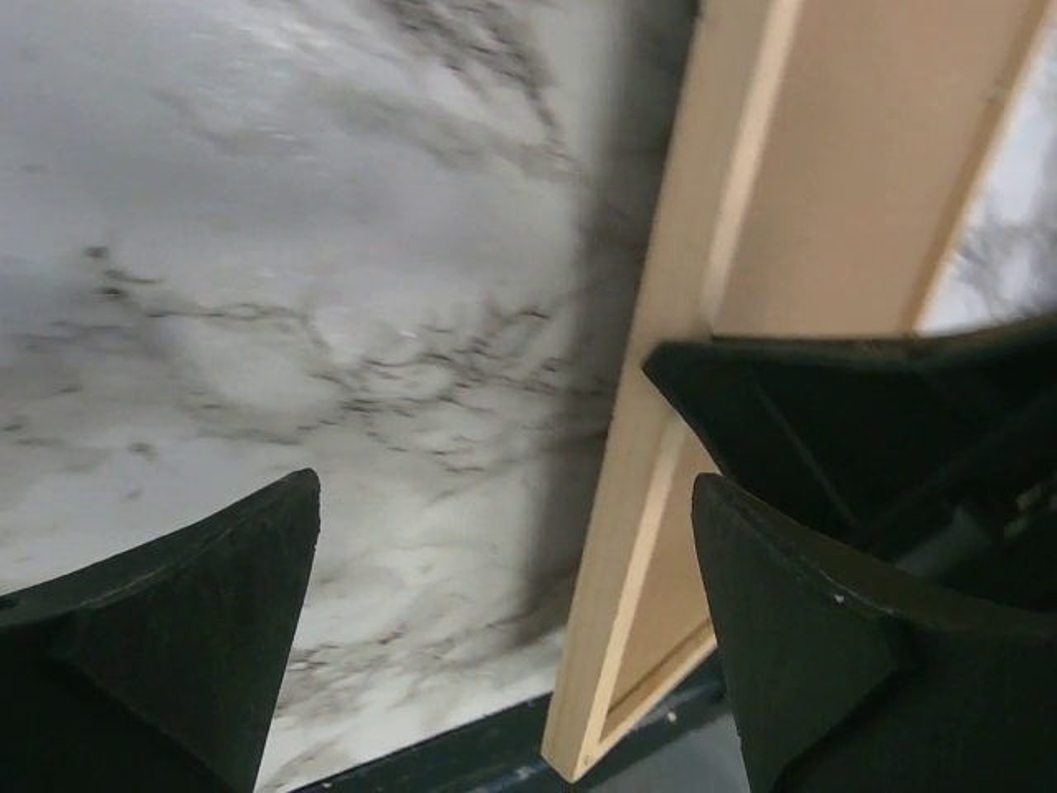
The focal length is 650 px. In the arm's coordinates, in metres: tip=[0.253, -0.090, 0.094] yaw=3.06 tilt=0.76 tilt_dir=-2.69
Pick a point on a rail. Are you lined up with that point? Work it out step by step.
Rail: pixel (658, 496)
Where the gripper would land if lowered vertically: (347, 365)
Error right in the image ~ 0.078 m
Error up in the image ~ -0.050 m
Image right, in the arm's axes = (cos(yaw), sin(yaw)) = (cos(3.06), sin(3.06)) = (-0.997, 0.082)
Image up, in the arm's axes = (-sin(yaw), cos(yaw)) = (-0.082, -0.997)
Move = error right * image right + error up * image up = 0.078 * (-0.997, 0.082) + (-0.050) * (-0.082, -0.997) = (-0.074, 0.056) m
Target = tip + move = (0.253, -0.090) + (-0.074, 0.056) = (0.179, -0.034) m
Length of the move = sqrt((-0.074)**2 + 0.056**2) = 0.093 m
Lined up (within 0.02 m)? 0.093 >= 0.02, so no
